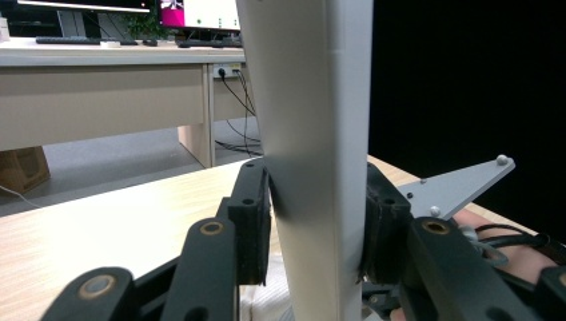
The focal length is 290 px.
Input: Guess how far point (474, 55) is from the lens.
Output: Approx. 103.5 cm
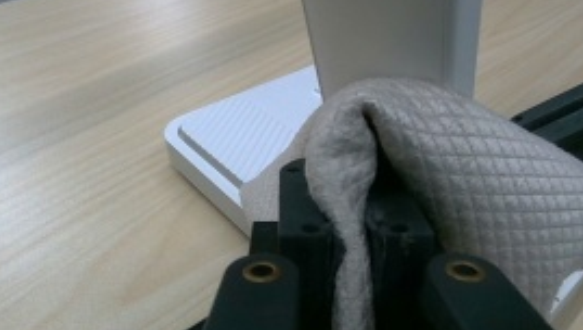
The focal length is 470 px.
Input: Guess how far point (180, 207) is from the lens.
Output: Approx. 20.8 cm
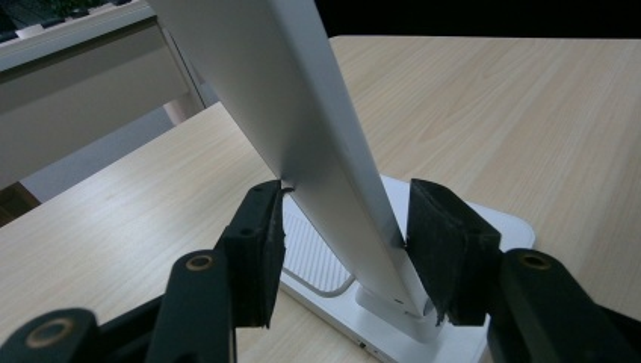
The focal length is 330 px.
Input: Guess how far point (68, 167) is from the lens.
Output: Approx. 211.6 cm
